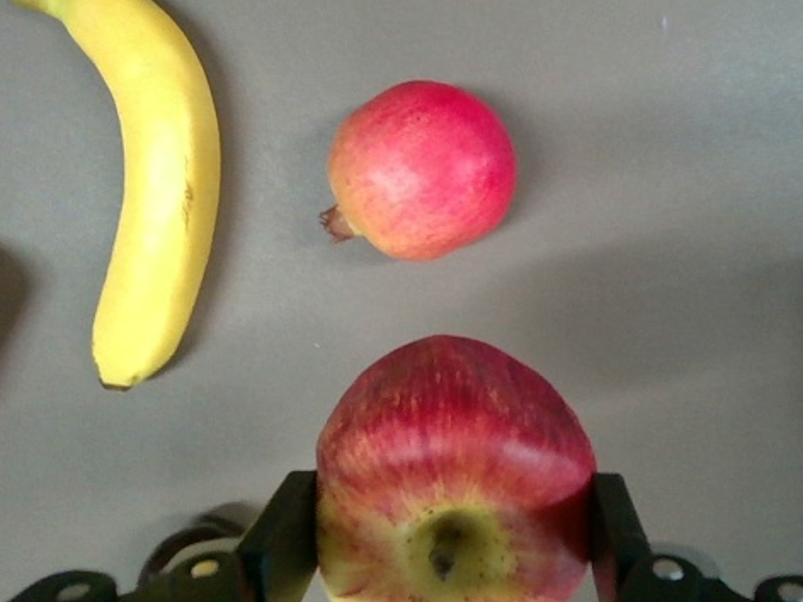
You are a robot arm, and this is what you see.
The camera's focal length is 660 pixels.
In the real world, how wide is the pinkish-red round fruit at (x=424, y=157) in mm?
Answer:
My estimate is 75 mm.
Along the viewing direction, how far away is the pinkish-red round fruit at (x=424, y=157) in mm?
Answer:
I'd say 251 mm.
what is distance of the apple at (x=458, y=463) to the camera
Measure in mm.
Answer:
Roughly 137 mm.
